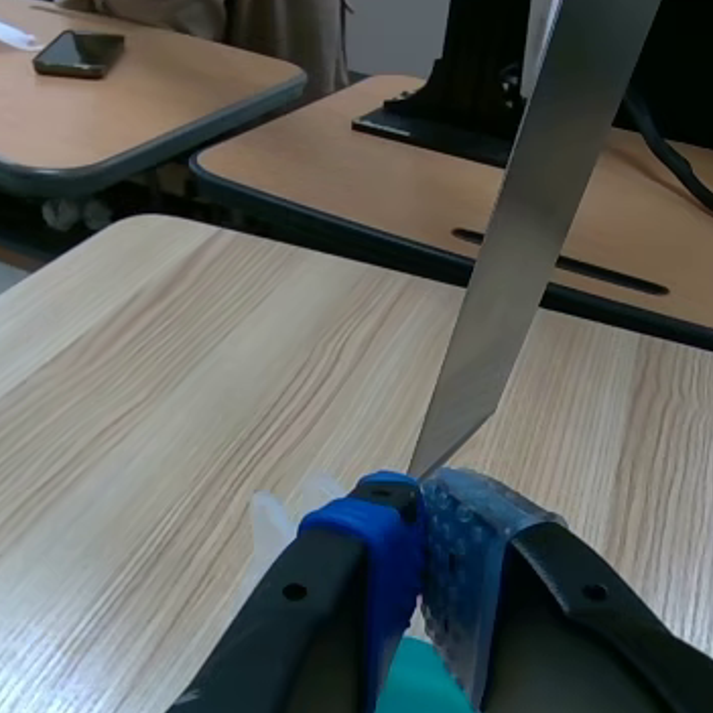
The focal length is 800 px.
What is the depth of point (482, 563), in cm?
10.3
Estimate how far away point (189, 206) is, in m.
0.901
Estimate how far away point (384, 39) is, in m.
2.137
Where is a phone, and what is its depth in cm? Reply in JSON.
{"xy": [78, 51], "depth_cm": 92.3}
